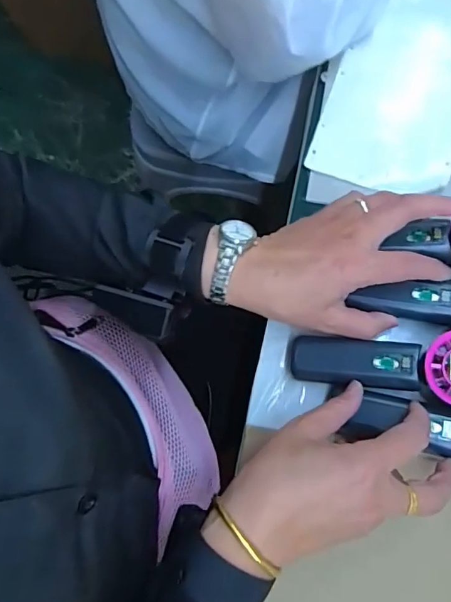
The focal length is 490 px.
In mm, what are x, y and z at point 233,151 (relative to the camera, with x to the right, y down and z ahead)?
(16, -190, 634)

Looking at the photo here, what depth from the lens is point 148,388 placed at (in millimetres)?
449

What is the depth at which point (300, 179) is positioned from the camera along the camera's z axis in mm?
452

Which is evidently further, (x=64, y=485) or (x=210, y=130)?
(x=210, y=130)

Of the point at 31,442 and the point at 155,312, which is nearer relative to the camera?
the point at 31,442

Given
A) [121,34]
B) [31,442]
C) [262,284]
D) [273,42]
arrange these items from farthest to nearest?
[121,34]
[273,42]
[262,284]
[31,442]

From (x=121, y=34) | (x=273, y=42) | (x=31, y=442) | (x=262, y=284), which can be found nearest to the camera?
(x=31, y=442)

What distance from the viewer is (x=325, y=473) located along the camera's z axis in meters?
0.290

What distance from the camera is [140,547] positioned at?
13.70 inches

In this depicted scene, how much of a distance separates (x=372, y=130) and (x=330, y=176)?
0.062m

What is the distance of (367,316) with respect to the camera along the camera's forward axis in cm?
37.9

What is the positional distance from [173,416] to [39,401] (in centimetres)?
22.3

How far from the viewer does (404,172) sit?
43.8 cm

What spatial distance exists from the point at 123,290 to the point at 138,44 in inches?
12.22

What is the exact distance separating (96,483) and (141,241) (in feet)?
0.581

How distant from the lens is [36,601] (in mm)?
223

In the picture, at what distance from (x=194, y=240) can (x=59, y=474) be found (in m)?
0.186

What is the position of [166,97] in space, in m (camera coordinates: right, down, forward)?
(-0.063, -0.236, 0.588)

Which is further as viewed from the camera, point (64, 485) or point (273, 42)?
point (273, 42)

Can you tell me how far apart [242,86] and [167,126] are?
114 millimetres

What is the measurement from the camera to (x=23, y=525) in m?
0.232

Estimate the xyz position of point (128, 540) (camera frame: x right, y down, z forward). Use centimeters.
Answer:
(-6.3, 16.4, 33.6)

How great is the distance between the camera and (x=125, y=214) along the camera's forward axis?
14.77 inches
